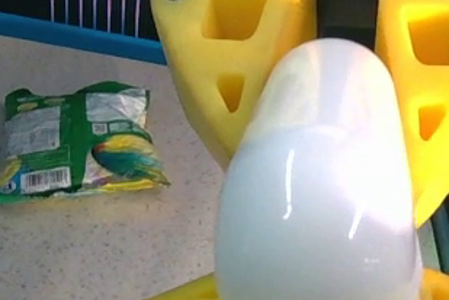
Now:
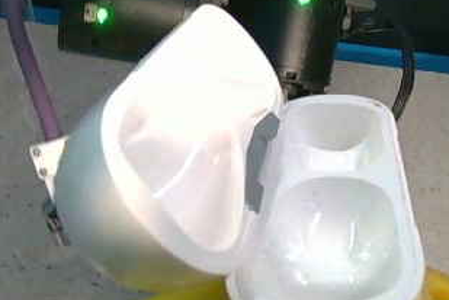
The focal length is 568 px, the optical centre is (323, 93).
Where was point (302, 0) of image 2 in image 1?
hidden
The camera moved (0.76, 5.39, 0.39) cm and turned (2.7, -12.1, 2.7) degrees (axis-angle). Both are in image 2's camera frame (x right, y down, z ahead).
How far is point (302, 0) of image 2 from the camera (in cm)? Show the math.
Match in image 1: hidden, so can't triangulate
Estimated depth ≈ 24.6 cm
